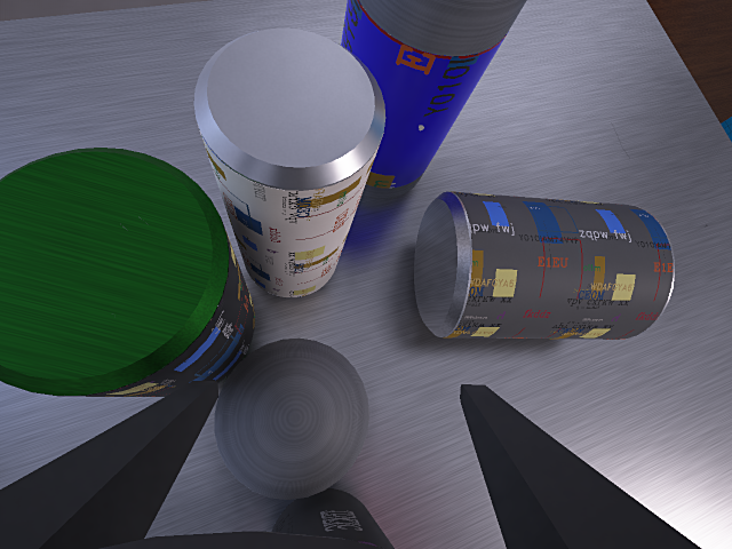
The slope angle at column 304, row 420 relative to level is 9 deg.
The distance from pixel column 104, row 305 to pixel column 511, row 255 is 0.151m.
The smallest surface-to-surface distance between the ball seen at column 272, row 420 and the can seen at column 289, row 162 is 0.027m.
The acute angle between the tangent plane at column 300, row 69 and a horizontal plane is 0 deg.
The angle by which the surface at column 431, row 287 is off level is 90 deg.
